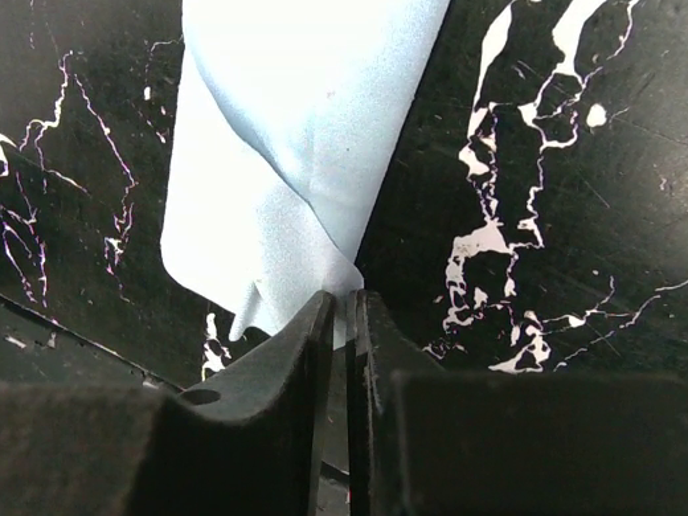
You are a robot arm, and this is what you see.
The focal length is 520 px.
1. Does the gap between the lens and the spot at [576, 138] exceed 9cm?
yes
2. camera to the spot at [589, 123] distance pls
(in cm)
10.8
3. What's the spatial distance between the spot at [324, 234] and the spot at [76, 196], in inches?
3.8
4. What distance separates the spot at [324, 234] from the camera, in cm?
14.8
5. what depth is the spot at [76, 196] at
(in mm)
183
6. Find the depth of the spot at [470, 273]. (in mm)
135
